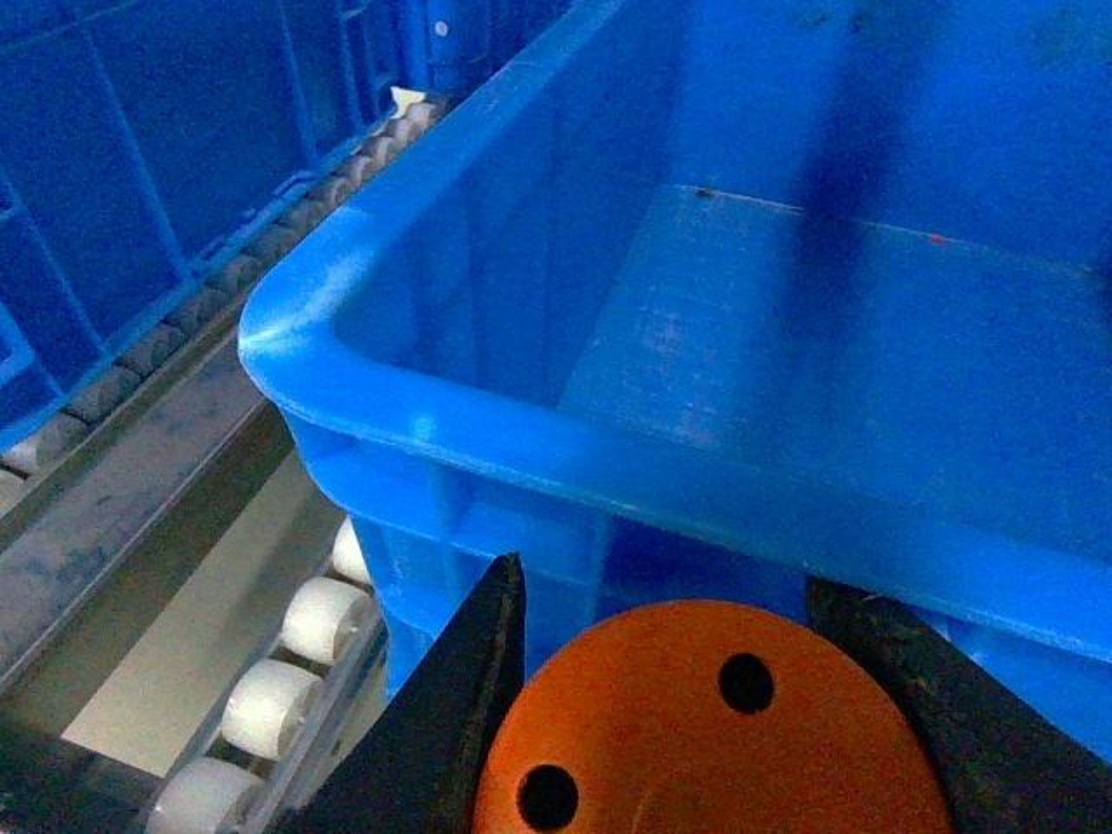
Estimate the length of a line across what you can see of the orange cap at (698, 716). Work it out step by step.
Real size ≈ 4.3 cm
Opposite edges: (506, 716), (904, 716)
Size in pixels = 904 - 506 = 398 px
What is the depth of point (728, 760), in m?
0.07
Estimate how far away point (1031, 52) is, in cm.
37.5
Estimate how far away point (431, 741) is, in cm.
6.7
